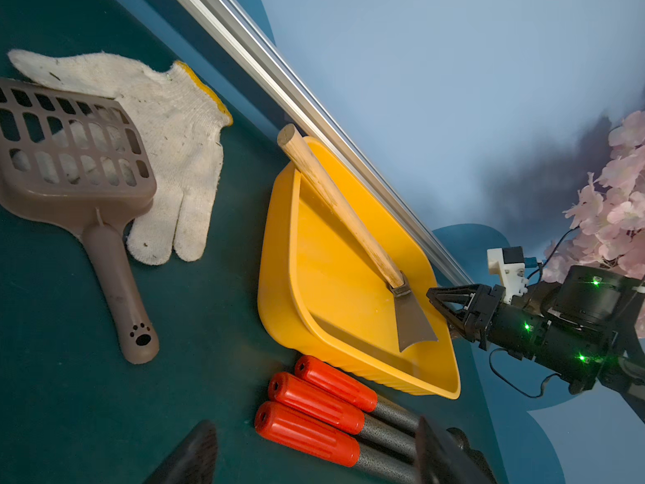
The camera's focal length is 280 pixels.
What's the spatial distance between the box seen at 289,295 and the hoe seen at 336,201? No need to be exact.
Roughly 14 centimetres
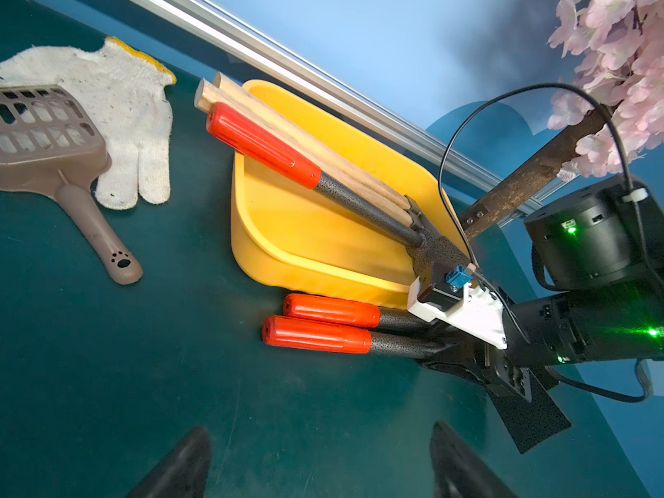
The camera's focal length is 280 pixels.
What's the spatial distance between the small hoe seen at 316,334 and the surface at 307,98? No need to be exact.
Roughly 33 centimetres
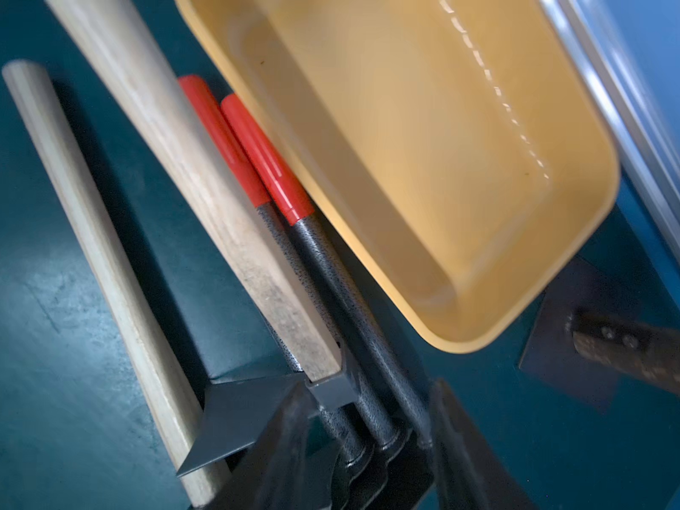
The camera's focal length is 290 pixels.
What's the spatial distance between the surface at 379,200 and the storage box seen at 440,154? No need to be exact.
Roughly 8 centimetres
